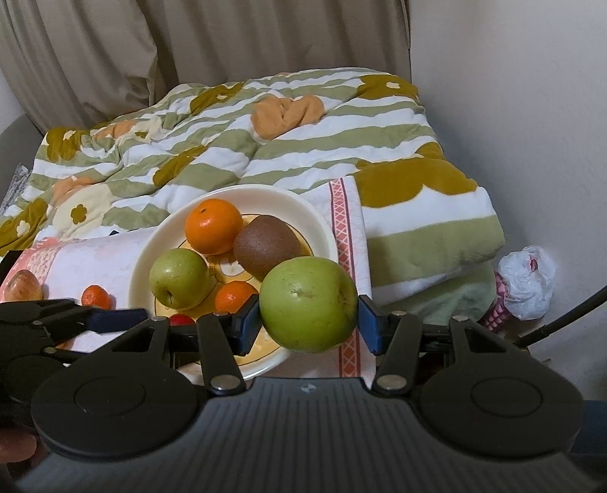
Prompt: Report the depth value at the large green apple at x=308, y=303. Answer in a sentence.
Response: Measured from the camera, the large green apple at x=308, y=303 is 4.5 inches away.

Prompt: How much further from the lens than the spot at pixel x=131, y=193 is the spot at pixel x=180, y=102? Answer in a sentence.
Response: The front-to-back separation from the spot at pixel x=131, y=193 back to the spot at pixel x=180, y=102 is 12.0 inches.

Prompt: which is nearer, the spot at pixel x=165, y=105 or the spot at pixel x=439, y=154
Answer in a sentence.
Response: Depth-wise, of the spot at pixel x=165, y=105 and the spot at pixel x=439, y=154, the nearer is the spot at pixel x=439, y=154.

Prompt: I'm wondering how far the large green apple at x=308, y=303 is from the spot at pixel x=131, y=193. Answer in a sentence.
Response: The distance separating the spot at pixel x=131, y=193 and the large green apple at x=308, y=303 is roughly 31.3 inches.

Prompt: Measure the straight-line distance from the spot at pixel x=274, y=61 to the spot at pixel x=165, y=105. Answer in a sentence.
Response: Measured in 3D, the distance from the spot at pixel x=274, y=61 to the spot at pixel x=165, y=105 is 21.5 inches.

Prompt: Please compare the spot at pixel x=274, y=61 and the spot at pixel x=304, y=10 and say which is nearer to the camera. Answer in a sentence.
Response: In this photo, of the spot at pixel x=274, y=61 and the spot at pixel x=304, y=10, the one closer to the camera is the spot at pixel x=304, y=10.

